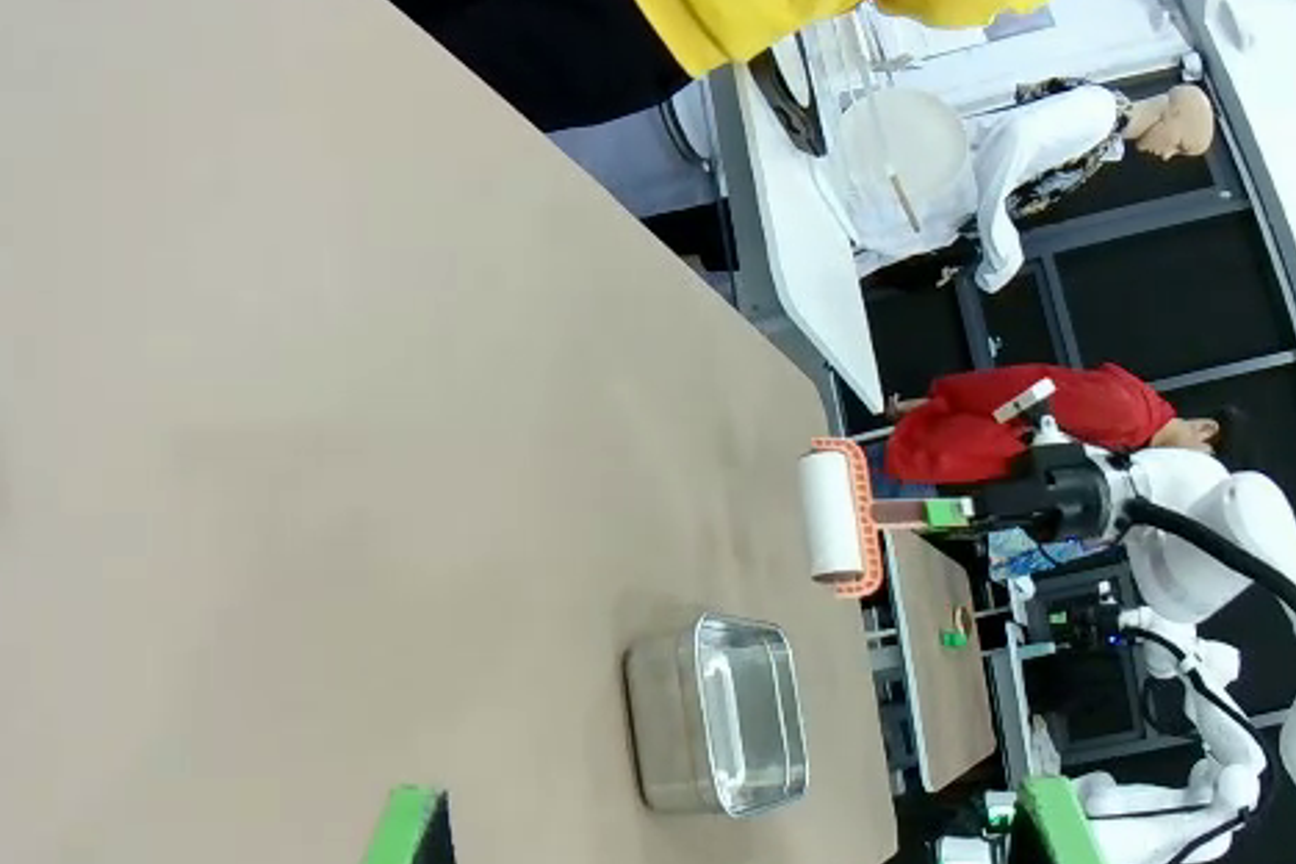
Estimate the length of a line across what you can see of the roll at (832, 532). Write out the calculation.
True span ≈ 10.2 cm
Edges: (822, 453), (839, 580)
Span in pixels = √((839 - 822)² + (580 - 453)²) = 128 px
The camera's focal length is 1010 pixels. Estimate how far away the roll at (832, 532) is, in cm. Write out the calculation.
Depth = focal length × true span / span in pixels = 1010 × 10.2 / 128 = 80.5 cm
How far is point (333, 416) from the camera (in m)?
0.408
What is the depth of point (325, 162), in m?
0.432
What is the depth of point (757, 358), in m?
1.030
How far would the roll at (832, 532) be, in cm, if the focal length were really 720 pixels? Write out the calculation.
Depth = focal length × true span / span in pixels = 720 × 10.2 / 128 = 57.4 cm
